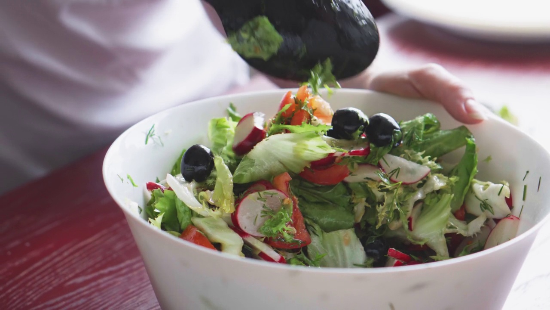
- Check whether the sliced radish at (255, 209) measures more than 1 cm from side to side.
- Yes.
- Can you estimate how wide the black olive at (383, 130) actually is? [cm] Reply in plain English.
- Around 1.9 cm, I'd say.
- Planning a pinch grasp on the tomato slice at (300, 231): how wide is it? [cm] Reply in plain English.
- Approximately 2.8 cm.
